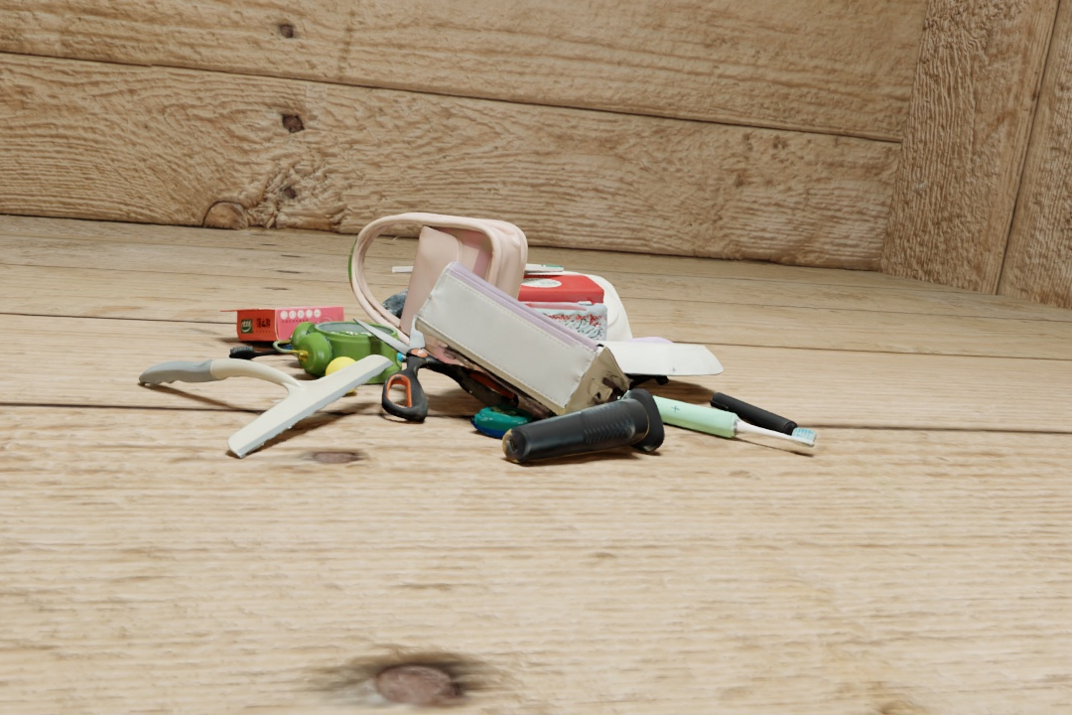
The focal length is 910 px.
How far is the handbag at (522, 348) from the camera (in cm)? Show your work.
Edge pixels: (429, 293), (616, 398)
Real size parallel to the image plane ≈ 22.4 cm
Apparent size = √((616 - 429)² + (398 - 293)²) = 214 px
Distance = focal length · real size / apparent size = 910 · 22.4 / 214 = 95.3 cm
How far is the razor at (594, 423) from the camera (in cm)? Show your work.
Edge pixels: (503, 438), (663, 423)
Real size parallel to the image plane ≈ 15.0 cm
Apparent size = √((663 - 503)² + (438 - 423)²) = 161 px
Distance = focal length · real size / apparent size = 910 · 15.0 / 161 = 84.8 cm
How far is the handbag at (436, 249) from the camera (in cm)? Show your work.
Edge pixels: (348, 274), (524, 274)
Real size parallel to the image plane ≈ 22.7 cm
Apparent size = 524 - 348 = 176 px
Distance = focal length · real size / apparent size = 910 · 22.7 / 176 = 117.4 cm
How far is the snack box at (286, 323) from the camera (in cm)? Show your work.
Edge pixels: (221, 311), (341, 306)
Real size parallel to the image plane ≈ 16.0 cm
Apparent size = √((341 - 221)² + (311 - 306)²) = 120 px
Distance = focal length · real size / apparent size = 910 · 16.0 / 120 = 121.3 cm
